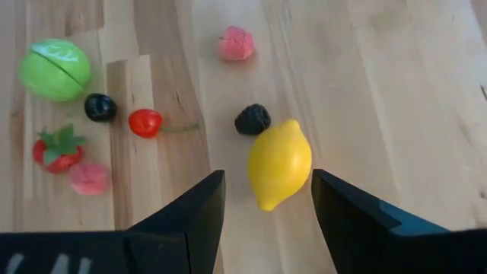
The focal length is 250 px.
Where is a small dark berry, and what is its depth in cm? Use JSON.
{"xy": [253, 120], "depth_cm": 18.0}
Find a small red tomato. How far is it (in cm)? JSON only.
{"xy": [144, 118], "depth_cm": 19.0}
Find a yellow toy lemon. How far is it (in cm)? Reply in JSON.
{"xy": [279, 160], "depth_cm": 15.2}
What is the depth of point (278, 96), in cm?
19.8
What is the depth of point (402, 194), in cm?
17.5
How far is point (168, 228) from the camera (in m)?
0.06
